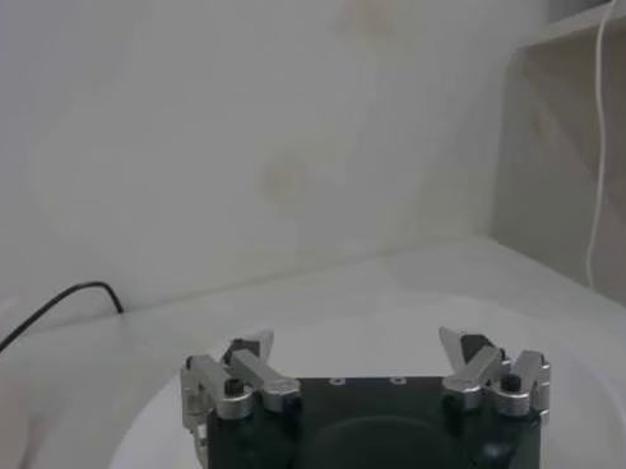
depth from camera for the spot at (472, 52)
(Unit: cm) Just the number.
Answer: 55.7
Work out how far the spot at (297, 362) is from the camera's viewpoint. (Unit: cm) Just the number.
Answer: 36.4
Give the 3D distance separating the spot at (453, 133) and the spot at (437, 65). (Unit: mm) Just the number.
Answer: 93
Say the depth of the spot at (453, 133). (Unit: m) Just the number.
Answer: 0.584
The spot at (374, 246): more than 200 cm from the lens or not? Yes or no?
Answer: No
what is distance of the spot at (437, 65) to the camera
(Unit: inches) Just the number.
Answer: 21.9
